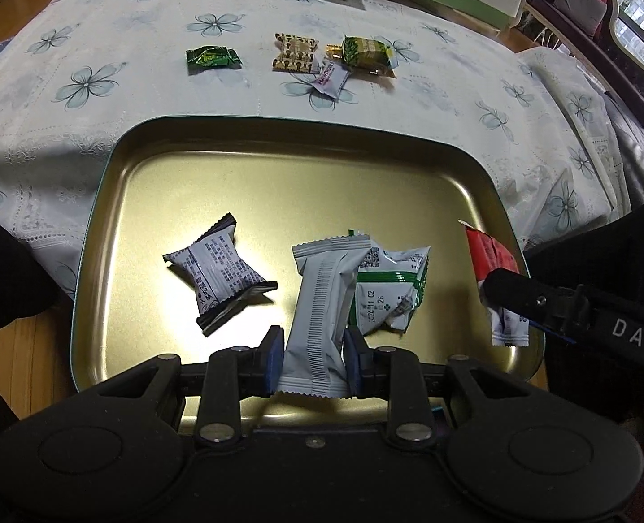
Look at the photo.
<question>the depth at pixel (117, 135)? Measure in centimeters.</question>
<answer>approx. 23.7 centimeters</answer>
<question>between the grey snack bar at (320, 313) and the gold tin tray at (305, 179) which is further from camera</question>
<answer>the gold tin tray</answer>
